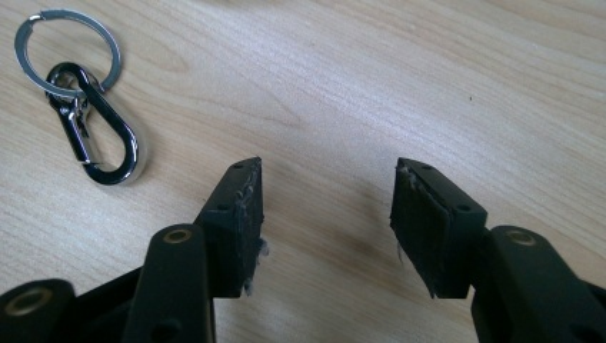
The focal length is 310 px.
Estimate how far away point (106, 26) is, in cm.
11.8
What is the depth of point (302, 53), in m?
0.121
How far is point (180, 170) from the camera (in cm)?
11.2
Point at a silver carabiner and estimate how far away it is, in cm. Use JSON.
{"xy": [72, 109], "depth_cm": 10.6}
